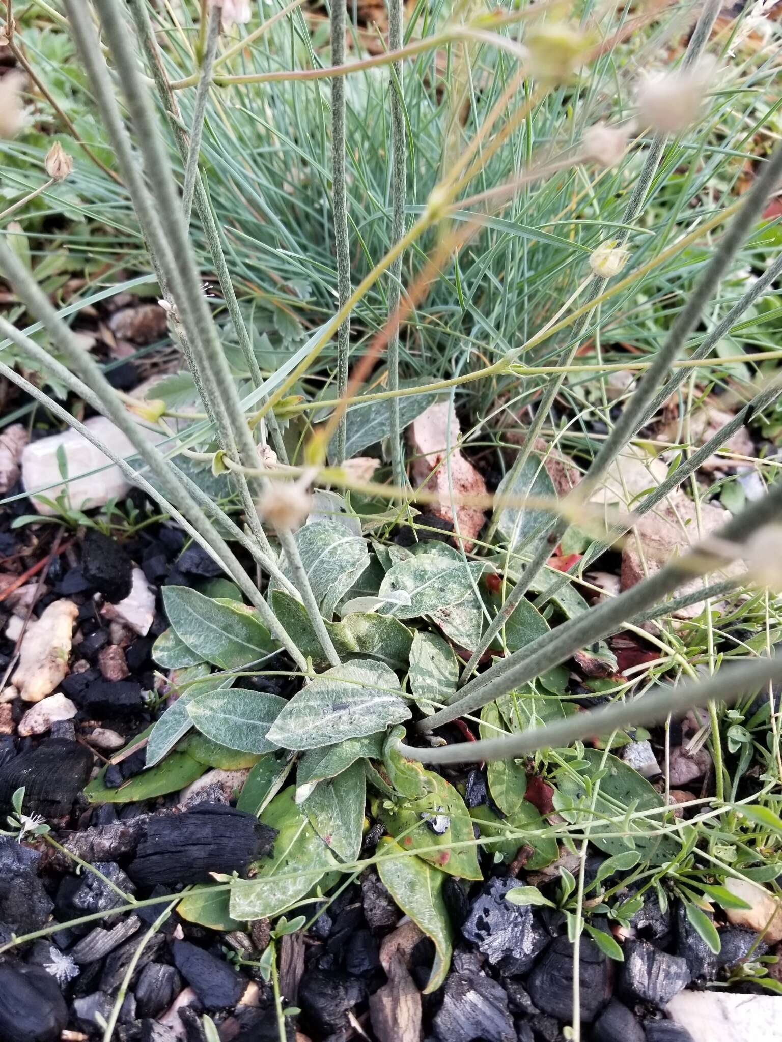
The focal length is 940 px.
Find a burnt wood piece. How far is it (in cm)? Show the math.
Position in the image: (198, 845)
Edges: (132, 862), (274, 830)
Size in pixels = √((274 - 132)² + (862 - 830)²) = 146 px
Real size ≈ 6.5 cm
Depth = focal length · real size / size in pixels = 940 · 6.5 / 146 = 41.8 cm
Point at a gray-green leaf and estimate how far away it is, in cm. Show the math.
Position in the image: (419, 900)
Edges: (392, 840), (446, 975)
Size in pixels = √((446 - 392)² + (975 - 840)²) = 145 px
Real size ≈ 6.3 cm
Depth = focal length · real size / size in pixels = 940 · 6.3 / 145 = 40.8 cm
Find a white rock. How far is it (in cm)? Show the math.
Position in the image: (446, 469)
Edges: (425, 409), (471, 546)
Size in pixels = √((471 - 425)² + (546 - 409)²) = 145 px
Real size ≈ 8.5 cm
Depth = focal length · real size / size in pixels = 940 · 8.5 / 145 = 55.1 cm
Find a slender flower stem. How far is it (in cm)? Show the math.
Position in the image: (308, 594)
Edges: (283, 528), (335, 665)
Size in pixels = √((335 - 283)² + (665 - 528)²) = 147 px
Real size ≈ 5.4 cm
Depth = focal length · real size / size in pixels = 940 · 5.4 / 147 = 34.5 cm
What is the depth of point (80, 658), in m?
0.510
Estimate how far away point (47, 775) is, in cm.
44.5
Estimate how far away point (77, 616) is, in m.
0.527
